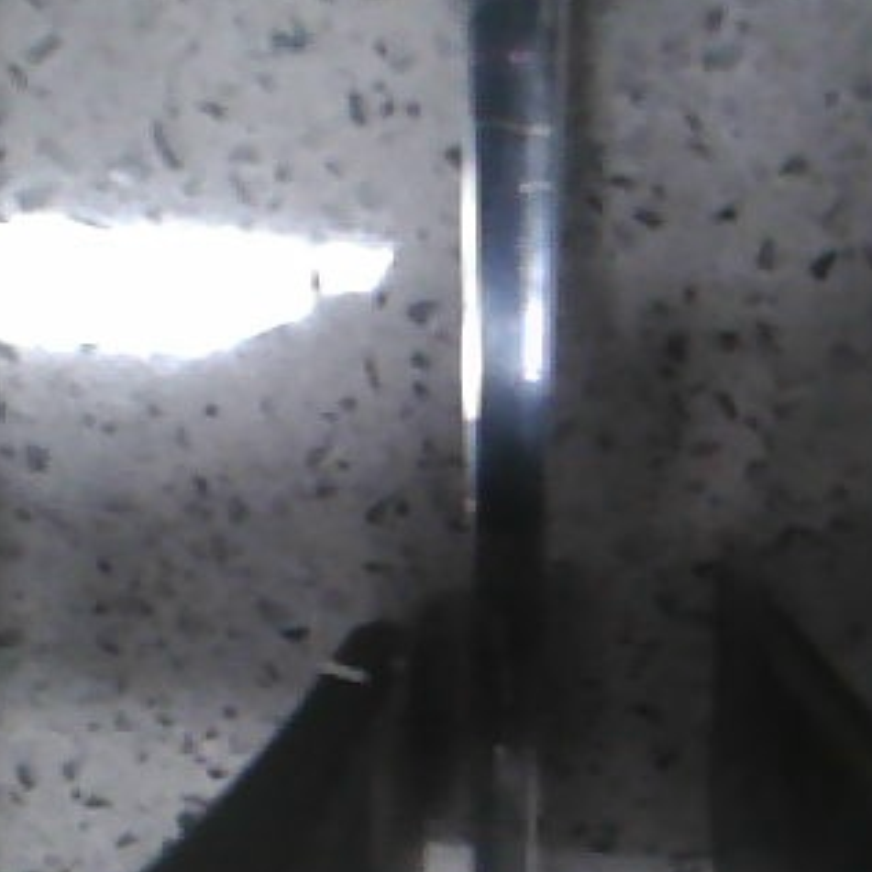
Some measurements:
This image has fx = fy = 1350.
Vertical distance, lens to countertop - 11.3 cm
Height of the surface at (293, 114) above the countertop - 0.0 cm
